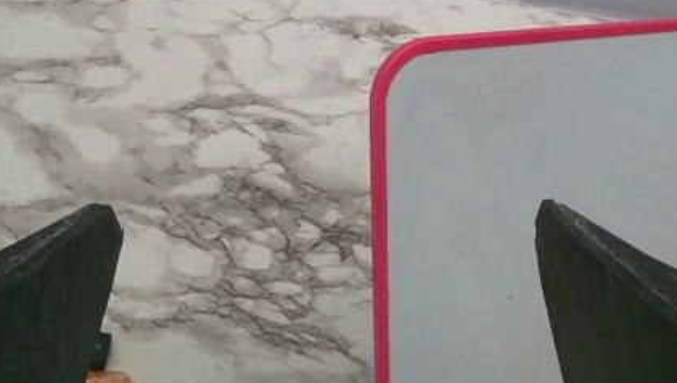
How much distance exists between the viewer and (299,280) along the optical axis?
0.501 meters

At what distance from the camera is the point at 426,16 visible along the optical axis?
27.83 inches

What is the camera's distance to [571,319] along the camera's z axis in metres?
0.131

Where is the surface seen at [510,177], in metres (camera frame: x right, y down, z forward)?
(0.076, -0.006, 0.305)

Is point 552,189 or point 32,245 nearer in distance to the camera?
point 32,245

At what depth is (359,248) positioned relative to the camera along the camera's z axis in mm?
526

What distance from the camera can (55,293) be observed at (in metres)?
0.122

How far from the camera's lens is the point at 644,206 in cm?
34.0

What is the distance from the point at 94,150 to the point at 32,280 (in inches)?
17.38

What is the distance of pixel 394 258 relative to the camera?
297 mm

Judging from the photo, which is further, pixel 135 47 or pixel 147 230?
pixel 135 47

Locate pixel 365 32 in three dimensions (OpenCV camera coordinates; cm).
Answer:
(2.7, -15.6, 67.4)

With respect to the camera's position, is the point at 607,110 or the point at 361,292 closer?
the point at 607,110

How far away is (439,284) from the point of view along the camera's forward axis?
0.309 meters

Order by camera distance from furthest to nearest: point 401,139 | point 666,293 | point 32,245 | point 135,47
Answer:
point 135,47 → point 401,139 → point 32,245 → point 666,293

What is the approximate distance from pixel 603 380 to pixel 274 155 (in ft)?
1.515

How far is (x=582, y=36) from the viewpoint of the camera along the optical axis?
299mm

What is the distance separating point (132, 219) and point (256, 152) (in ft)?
0.365

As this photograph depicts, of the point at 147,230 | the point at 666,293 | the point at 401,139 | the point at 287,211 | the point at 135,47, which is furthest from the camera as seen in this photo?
the point at 135,47

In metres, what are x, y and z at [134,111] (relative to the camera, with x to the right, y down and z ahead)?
(-0.164, -0.065, 0.561)

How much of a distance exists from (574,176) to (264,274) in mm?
250

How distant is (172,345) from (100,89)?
0.753ft

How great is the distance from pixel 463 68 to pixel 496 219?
0.234 ft
